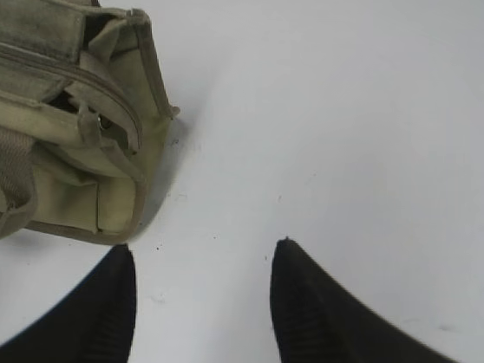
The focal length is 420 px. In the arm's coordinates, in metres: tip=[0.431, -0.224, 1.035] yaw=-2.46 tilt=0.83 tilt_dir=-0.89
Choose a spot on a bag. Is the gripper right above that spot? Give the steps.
Bag: at (33, 91)
Where the gripper would land: (198, 339)
Error right in the image ≈ -0.095 m
Error up in the image ≈ 0.124 m
Image right, in the arm's axes = (cos(yaw), sin(yaw)) = (cos(-2.46), sin(-2.46)) = (-0.777, -0.630)
Image up, in the arm's axes = (-sin(yaw), cos(yaw)) = (0.630, -0.777)
Move = error right × image right + error up × image up = -0.095 × (-0.777, -0.630) + 0.124 × (0.630, -0.777) = (0.152, -0.036) m
New position = tip + move = (0.431, -0.224) + (0.152, -0.036) = (0.583, -0.260) m
Distance to move = √(0.152² + (-0.036)²) = 0.156 m
Lined up (within 0.02 m)? 0.156 ≥ 0.02, so no
